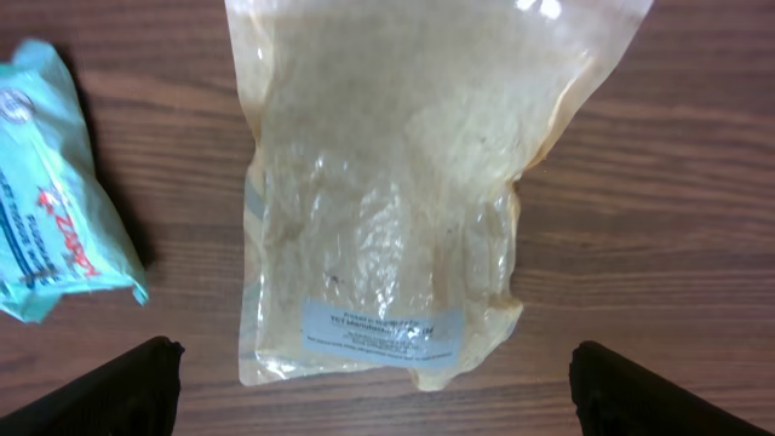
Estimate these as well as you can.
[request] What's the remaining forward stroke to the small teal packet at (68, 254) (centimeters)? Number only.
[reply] 7.8
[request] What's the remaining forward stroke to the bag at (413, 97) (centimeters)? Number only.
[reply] 11.0
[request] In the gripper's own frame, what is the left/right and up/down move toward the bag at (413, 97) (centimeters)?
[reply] 1.3 right and 4.6 up
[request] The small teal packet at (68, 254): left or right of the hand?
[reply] left
